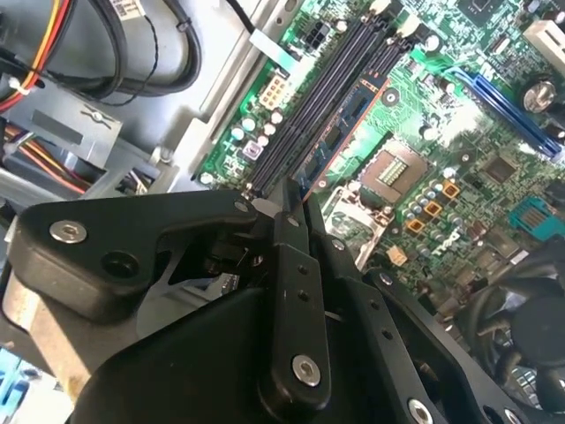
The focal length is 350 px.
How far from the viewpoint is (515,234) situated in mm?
273

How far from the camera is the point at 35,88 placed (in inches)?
7.09

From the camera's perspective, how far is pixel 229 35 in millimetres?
223

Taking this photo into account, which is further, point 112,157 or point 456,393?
point 112,157

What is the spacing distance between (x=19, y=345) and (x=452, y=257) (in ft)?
0.99

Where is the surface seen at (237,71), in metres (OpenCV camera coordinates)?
(-0.029, -0.093, 0.231)

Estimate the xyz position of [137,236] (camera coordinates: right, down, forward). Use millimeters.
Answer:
(-32, 6, 77)

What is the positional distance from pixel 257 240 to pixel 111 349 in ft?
0.19

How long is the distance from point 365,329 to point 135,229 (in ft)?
0.19

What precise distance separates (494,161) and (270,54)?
0.18 metres

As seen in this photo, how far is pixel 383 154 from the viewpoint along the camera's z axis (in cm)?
24.9

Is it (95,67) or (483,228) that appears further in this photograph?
(483,228)

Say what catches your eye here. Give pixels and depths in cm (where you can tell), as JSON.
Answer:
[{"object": "green board", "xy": [459, 169], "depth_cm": 25.9}, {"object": "ram", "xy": [340, 119]}]

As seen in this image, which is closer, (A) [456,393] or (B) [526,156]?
(A) [456,393]

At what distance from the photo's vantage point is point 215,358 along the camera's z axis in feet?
0.21

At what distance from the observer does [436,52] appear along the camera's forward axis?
0.719 ft

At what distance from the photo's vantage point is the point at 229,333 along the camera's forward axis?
0.237 feet

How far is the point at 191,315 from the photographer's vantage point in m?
0.07
